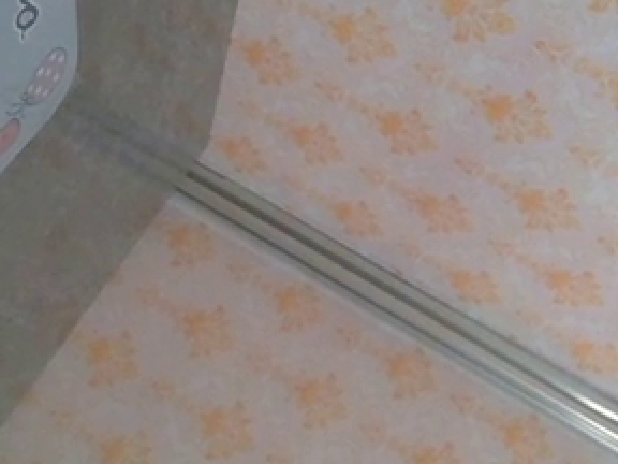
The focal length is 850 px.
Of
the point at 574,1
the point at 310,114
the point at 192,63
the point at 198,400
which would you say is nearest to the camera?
the point at 574,1

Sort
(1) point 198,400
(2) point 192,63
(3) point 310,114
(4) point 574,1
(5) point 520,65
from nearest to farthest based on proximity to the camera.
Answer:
1. (4) point 574,1
2. (5) point 520,65
3. (2) point 192,63
4. (3) point 310,114
5. (1) point 198,400

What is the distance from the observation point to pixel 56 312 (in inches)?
25.01

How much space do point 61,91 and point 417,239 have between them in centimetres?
59.3

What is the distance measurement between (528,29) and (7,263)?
35.7 cm

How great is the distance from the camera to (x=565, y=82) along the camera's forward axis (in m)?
0.575

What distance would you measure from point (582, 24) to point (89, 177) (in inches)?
12.70

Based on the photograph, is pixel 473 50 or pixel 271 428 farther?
pixel 271 428

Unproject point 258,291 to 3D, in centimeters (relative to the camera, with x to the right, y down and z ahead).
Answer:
(-5.1, 5.8, 83.5)

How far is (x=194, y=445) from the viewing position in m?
0.752

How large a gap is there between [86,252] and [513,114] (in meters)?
0.327

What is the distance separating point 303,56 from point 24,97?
48.0 centimetres

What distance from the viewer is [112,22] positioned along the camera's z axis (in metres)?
0.433

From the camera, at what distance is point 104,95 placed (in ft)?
1.577

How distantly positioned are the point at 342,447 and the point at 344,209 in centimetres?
21.9

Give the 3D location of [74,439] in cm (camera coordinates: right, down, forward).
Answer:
(-20.6, 18.2, 72.7)

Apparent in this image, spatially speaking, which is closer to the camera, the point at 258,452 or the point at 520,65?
the point at 520,65

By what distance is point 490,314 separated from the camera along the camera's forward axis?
828mm

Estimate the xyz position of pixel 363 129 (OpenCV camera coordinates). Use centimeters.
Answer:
(4.4, -8.4, 70.3)

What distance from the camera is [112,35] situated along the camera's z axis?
442 mm

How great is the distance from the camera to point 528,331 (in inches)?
32.32

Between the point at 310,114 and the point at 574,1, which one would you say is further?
the point at 310,114

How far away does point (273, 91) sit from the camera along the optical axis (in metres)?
0.717
